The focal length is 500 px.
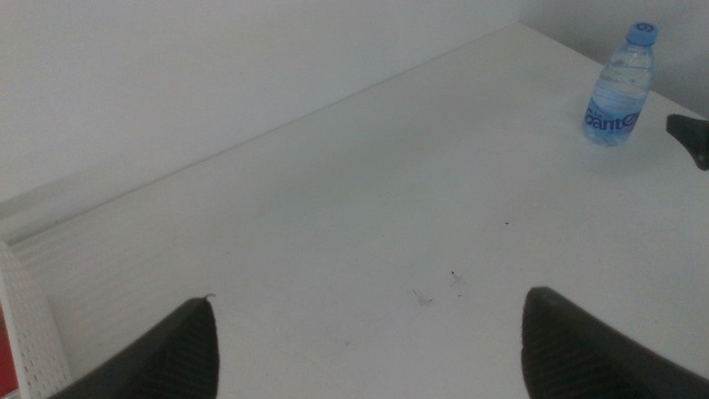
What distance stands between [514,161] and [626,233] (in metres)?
0.162

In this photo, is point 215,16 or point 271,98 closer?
point 215,16

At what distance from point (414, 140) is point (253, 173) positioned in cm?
23.2

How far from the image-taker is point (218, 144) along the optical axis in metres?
0.722

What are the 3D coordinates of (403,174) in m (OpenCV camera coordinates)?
(0.058, -0.037, 0.668)

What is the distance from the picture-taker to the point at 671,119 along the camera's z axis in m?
0.568

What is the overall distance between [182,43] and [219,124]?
131mm

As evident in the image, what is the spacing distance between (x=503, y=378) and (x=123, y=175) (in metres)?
0.534

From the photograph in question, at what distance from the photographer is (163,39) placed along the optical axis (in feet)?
1.917

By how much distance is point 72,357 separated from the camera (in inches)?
21.12

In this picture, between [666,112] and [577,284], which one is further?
[666,112]

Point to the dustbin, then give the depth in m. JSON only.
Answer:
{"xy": [24, 323], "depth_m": 0.422}

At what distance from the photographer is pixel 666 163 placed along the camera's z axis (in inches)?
25.12

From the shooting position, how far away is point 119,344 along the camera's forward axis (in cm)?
54.3

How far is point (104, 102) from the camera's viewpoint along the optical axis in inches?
23.44

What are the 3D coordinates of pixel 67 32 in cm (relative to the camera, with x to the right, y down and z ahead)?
(-30.6, -17.7, 52.5)

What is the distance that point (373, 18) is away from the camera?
723 millimetres

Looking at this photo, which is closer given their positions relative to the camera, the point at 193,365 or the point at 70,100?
the point at 193,365
